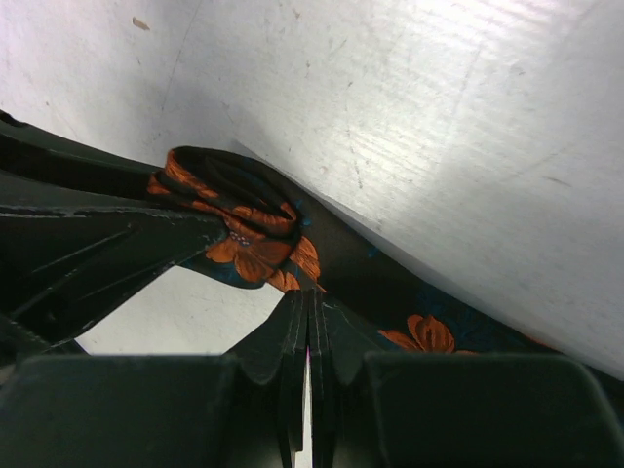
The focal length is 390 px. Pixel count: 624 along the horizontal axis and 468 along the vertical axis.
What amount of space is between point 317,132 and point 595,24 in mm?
88

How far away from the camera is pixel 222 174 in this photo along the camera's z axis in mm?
154

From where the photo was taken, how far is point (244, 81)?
0.524ft

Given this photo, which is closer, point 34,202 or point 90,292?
point 34,202

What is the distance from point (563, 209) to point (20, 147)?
0.177 metres

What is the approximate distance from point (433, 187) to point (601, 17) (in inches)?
2.39

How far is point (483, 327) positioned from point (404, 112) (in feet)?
0.261

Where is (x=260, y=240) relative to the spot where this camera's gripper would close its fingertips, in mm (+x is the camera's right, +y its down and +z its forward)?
(-18, -16, 11)

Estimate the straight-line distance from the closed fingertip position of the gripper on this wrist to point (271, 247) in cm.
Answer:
2.3

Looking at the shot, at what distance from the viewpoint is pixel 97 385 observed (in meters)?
0.031

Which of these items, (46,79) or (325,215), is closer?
(325,215)

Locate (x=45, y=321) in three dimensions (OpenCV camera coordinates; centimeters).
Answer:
(-9.6, 3.2, 13.8)

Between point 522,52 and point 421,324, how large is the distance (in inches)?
3.67

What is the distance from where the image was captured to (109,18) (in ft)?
0.628

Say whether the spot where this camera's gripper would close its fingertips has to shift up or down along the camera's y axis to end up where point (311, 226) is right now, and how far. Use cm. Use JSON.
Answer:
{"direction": "up", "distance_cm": 2.1}

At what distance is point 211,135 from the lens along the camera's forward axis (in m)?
0.182

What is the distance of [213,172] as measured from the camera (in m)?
0.151

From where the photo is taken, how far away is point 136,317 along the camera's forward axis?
30.5cm

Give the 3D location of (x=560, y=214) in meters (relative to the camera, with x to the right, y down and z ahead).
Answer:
(0.074, -0.005, 0.113)

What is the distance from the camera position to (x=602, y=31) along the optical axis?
3.67 inches

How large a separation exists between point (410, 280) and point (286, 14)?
10.8 cm

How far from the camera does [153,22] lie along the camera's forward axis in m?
0.176

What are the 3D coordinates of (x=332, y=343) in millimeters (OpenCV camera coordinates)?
(5, 25, 88)

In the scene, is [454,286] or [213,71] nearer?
[454,286]

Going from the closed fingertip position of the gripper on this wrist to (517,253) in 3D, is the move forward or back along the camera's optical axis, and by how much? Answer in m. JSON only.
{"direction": "back", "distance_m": 0.025}

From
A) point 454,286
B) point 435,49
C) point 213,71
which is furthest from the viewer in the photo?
point 213,71

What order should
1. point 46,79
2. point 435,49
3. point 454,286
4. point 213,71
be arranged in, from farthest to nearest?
point 46,79
point 213,71
point 454,286
point 435,49
